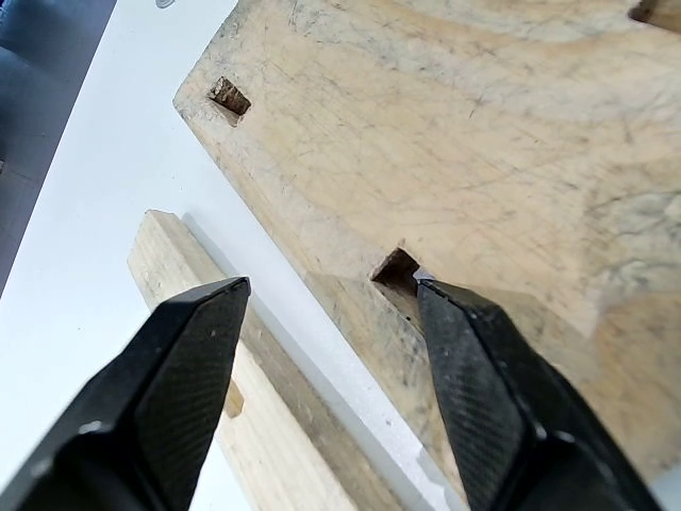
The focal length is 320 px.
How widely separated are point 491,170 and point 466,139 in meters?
0.01

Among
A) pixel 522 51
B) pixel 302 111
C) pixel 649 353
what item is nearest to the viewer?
pixel 649 353

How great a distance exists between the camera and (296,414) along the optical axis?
0.12m

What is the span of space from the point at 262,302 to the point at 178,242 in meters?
0.06

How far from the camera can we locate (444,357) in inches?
2.99

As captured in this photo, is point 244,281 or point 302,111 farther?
point 302,111

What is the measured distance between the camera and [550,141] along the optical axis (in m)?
0.09

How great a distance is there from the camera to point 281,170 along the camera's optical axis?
0.13 m

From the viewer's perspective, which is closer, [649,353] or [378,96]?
[649,353]

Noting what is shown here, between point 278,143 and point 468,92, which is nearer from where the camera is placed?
point 468,92

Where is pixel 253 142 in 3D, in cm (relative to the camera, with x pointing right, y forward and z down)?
(-3.7, 13.8, -5.5)

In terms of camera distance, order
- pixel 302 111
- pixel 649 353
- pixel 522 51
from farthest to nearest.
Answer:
1. pixel 302 111
2. pixel 522 51
3. pixel 649 353

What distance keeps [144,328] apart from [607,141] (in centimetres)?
11.8

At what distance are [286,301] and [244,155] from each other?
0.07 meters

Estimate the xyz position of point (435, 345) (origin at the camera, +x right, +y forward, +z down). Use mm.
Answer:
(24, 80, 18)

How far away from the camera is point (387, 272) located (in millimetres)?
107

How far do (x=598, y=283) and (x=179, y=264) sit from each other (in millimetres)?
167

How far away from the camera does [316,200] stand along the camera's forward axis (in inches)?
4.77

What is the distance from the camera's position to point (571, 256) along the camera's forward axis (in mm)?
82

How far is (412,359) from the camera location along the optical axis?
0.09 m

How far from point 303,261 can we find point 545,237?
7.6 cm

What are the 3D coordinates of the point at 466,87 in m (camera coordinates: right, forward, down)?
(0.040, 0.102, -0.058)

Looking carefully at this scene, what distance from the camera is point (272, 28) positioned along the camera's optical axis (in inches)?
5.64
